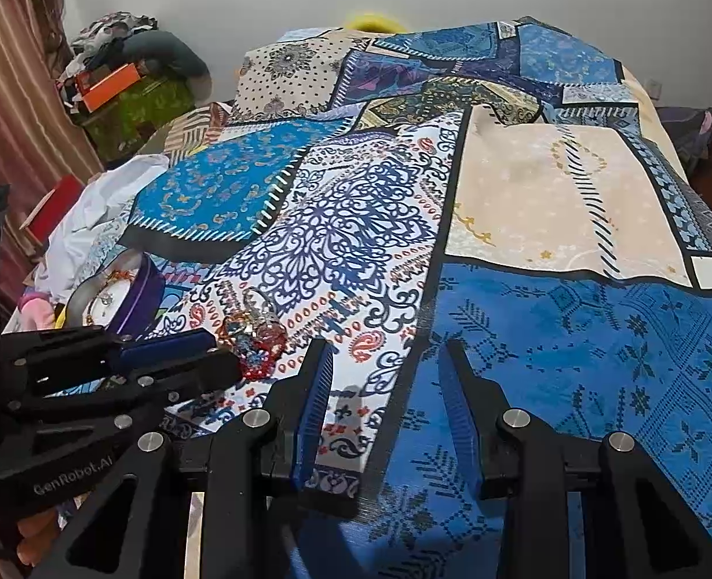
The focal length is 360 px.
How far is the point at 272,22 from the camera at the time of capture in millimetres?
1221

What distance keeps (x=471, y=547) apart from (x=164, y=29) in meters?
2.096

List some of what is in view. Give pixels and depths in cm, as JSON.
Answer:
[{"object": "patchwork bedspread", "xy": [566, 204], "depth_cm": 20.8}]

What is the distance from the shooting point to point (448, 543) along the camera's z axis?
0.287 feet

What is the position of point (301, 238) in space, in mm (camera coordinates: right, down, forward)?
(-33, -31, 215)

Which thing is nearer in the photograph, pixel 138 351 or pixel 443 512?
pixel 443 512

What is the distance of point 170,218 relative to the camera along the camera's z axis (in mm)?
342

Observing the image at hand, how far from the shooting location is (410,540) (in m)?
0.089

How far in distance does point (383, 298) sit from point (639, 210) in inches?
7.69

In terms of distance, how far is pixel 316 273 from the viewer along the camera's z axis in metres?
0.196

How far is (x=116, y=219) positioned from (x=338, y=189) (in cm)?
33.6

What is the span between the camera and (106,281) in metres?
0.277

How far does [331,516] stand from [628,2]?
1.690 m

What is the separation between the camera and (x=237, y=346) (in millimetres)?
178

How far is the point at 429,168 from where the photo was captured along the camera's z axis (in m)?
0.237

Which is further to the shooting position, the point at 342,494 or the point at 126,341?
the point at 126,341

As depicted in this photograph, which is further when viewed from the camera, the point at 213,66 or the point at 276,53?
the point at 213,66

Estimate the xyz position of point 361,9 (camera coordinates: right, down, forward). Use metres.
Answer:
(0.000, -1.119, 1.119)
